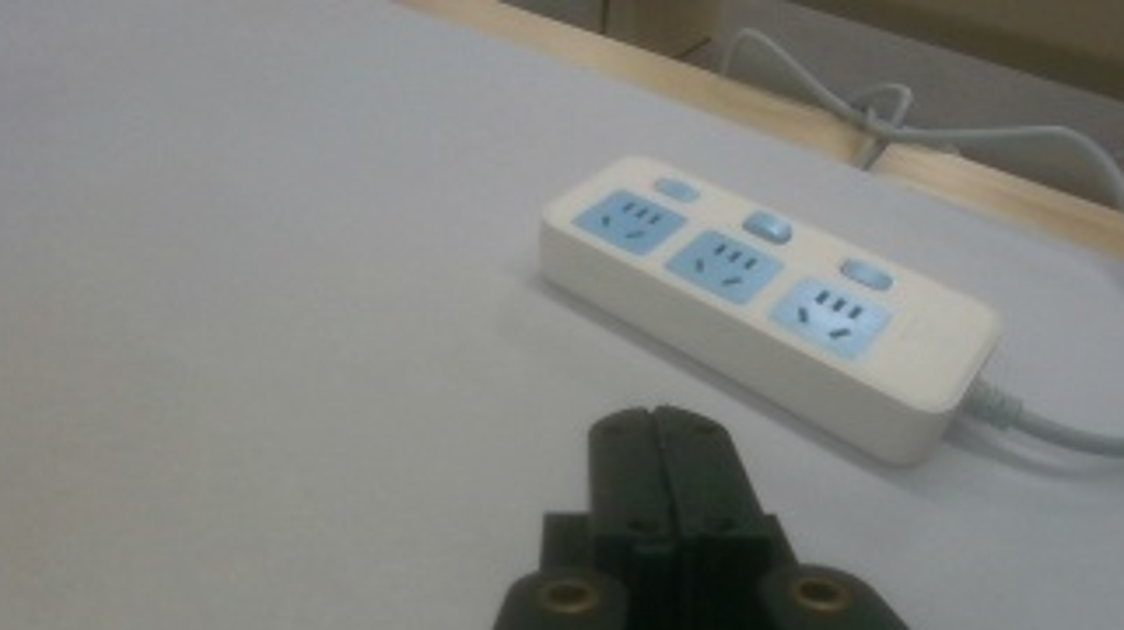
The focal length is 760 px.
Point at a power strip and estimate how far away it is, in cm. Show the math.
Position in the image: (838, 334)
Opposite edges: (561, 196), (962, 397)
Span in the image = √((962 − 561)² + (397 − 196)²) = 449 px
Physical span ≈ 16.4 cm
Depth = focal length × physical span ÷ span in the image = 760 × 16.4 ÷ 449 = 27.8 cm
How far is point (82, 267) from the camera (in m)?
0.299
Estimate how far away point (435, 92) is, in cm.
42.0
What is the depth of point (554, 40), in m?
0.530
